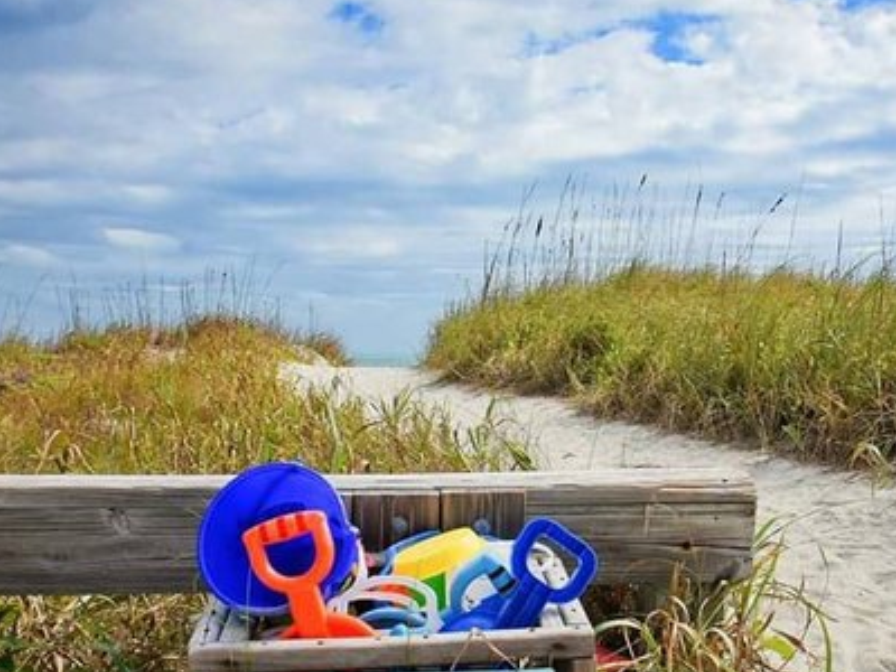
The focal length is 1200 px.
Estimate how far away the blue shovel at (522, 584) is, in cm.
269.9
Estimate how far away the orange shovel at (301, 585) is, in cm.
259.2
